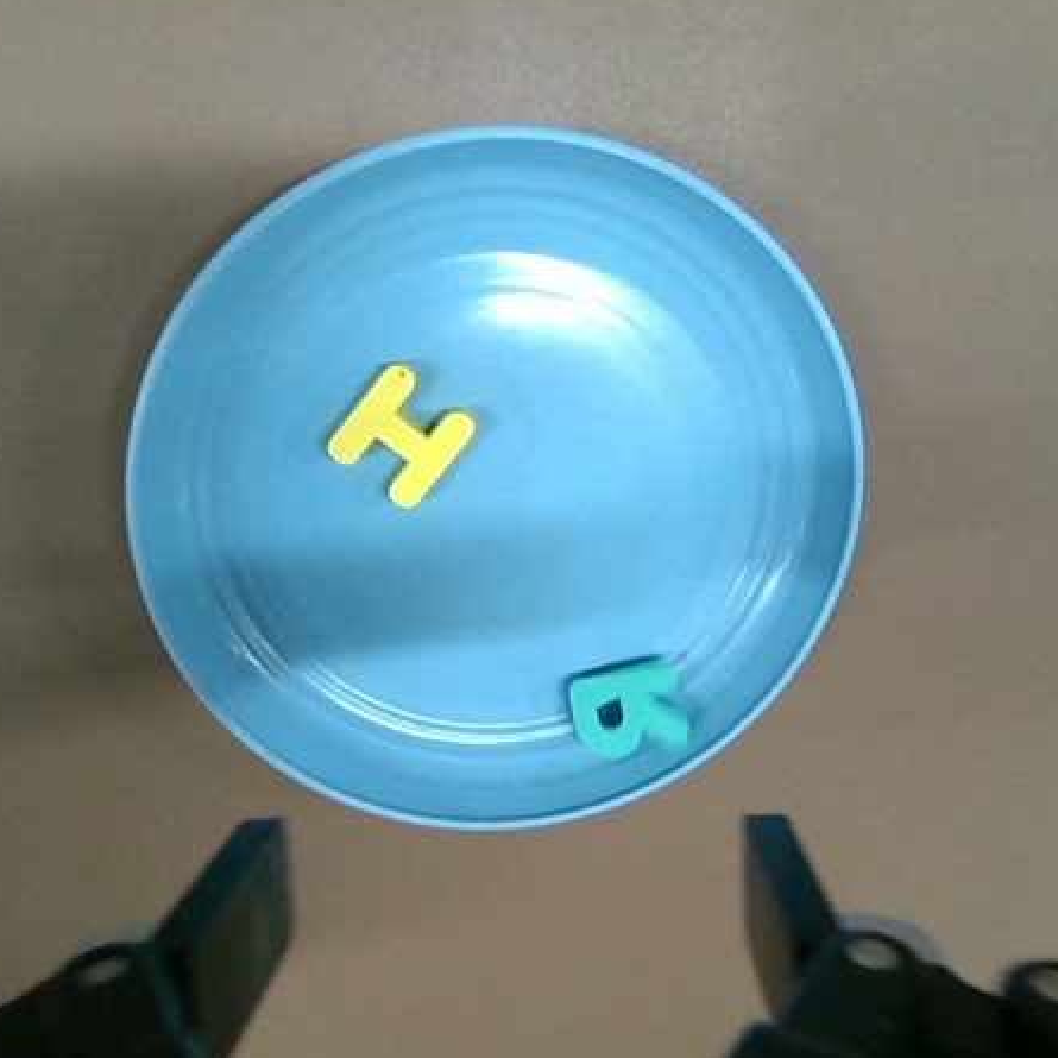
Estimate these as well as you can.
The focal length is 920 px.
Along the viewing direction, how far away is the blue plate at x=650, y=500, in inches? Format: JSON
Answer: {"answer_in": 10.8}
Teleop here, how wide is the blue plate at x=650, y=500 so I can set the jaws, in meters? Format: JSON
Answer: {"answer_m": 0.194}
